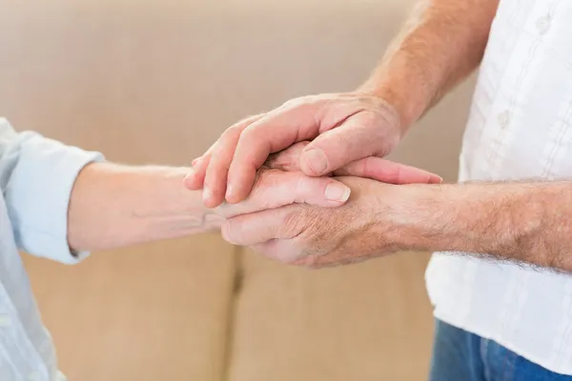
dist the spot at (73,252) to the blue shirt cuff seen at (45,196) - 5.6 cm
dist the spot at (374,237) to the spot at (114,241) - 22.1 cm
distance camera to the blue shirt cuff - 73.0 cm
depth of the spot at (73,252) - 75.5 cm
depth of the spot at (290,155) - 74.8 cm
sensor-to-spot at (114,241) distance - 76.3 cm
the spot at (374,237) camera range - 70.4 cm
